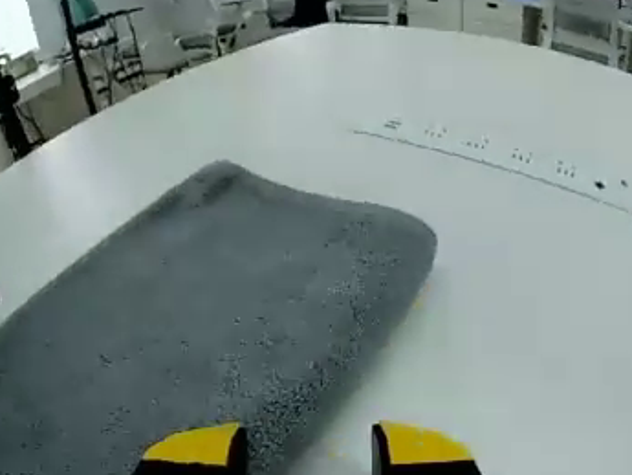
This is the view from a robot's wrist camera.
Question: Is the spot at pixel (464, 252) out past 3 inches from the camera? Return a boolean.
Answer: true

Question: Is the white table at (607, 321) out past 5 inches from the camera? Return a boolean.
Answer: true

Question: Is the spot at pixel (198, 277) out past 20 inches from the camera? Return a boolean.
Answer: false

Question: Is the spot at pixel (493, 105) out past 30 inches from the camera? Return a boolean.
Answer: false

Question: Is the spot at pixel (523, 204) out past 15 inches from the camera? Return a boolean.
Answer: false

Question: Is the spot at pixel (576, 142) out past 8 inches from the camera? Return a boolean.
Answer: true

